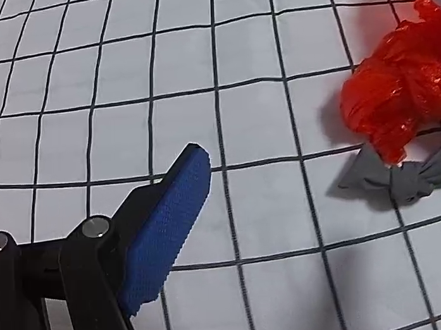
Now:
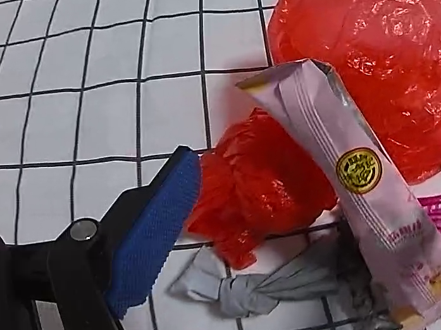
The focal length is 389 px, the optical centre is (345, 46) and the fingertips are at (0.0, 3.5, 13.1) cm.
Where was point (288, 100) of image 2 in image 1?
out of view
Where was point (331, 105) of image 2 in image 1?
out of view
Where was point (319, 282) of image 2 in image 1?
out of view
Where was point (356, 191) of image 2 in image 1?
out of view
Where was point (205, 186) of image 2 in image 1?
[374, 85]
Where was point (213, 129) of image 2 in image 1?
[352, 49]
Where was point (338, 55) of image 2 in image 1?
out of view
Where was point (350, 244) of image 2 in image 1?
out of view
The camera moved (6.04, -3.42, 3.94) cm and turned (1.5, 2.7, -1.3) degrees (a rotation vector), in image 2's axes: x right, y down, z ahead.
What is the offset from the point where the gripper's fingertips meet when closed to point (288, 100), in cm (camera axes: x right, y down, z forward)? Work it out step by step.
Same point in image 1: out of view, so can't triangulate
Depth by eye ≈ 12.0 cm
Right of the camera = (x - centre x) × depth / focal length = (288 - 345) × 12.0 / 389 = -1.8 cm
Down from the camera = (y - centre y) × depth / focal length = (100 - 46) × 12.0 / 389 = 1.7 cm
Offset = (right, down, depth) - fingertips = (-1.8, 1.7, 12.0) - (0.0, 3.5, 13.1) = (-1.8, -1.8, -1.1) cm
Would closing now pinch that exact spot? no
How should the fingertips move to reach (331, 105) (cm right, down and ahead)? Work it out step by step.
Same point in image 1: out of view, so can't triangulate
Depth by eye ≈ 11.8 cm
Right of the camera = (x - centre x) × depth / focal length = (331 - 345) × 11.8 / 389 = -0.4 cm
Down from the camera = (y - centre y) × depth / focal length = (105 - 46) × 11.8 / 389 = 1.8 cm
Offset = (right, down, depth) - fingertips = (-0.4, 1.8, 11.8) - (0.0, 3.5, 13.1) = (-0.4, -1.7, -1.3) cm
Would closing now pinch that exact spot? no
